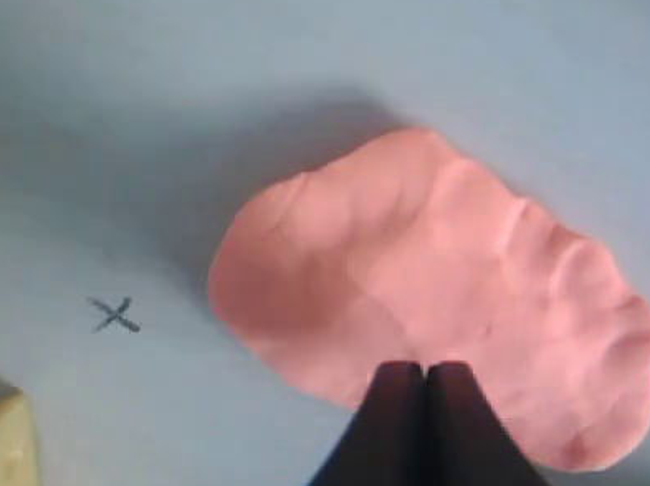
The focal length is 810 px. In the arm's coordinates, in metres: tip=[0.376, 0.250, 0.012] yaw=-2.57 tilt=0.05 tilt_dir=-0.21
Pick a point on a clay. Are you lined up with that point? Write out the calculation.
Clay: pixel (389, 253)
Going straight down, the gripper lands at: (429, 346)
Error right in the picture ≈ -0.007 m
Error up in the picture ≈ 0.017 m
Picture right, in the arm's axes = (cos(yaw), sin(yaw)) = (cos(-2.57), sin(-2.57)) = (-0.841, -0.541)
Picture up, in the arm's axes = (-sin(yaw), cos(yaw)) = (0.541, -0.841)
Move = error right * picture right + error up * picture up = -0.007 * (-0.841, -0.541) + 0.017 * (0.541, -0.841) = (0.015, -0.011) m
Goal = tip + move = (0.376, 0.250) + (0.015, -0.011) = (0.391, 0.239) m
Distance to move = sqrt(0.015^2 + (-0.011)^2) = 0.019 m
Lined up (within 0.02 m)? 0.019 < 0.02, so yes
